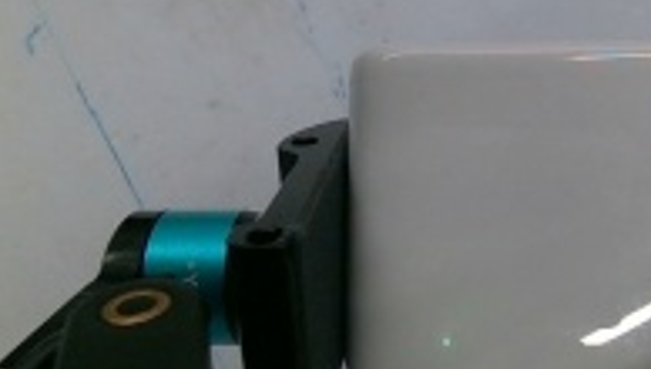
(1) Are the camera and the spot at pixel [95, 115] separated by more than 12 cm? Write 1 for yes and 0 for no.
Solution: 1
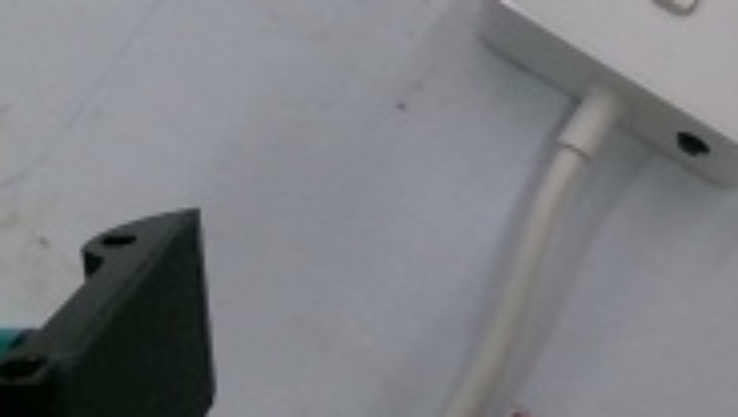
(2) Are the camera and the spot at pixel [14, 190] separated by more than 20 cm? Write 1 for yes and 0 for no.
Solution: 1
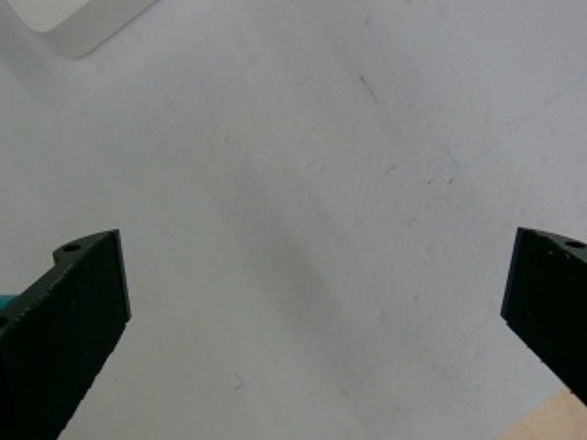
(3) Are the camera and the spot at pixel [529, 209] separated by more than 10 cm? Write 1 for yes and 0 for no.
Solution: 1
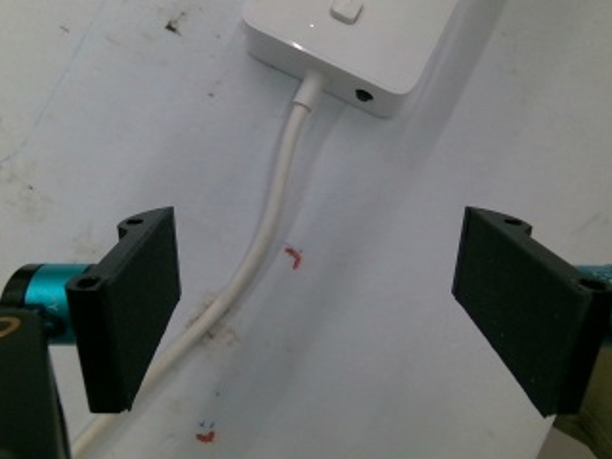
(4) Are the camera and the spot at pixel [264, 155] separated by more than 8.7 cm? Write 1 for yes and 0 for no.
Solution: 1
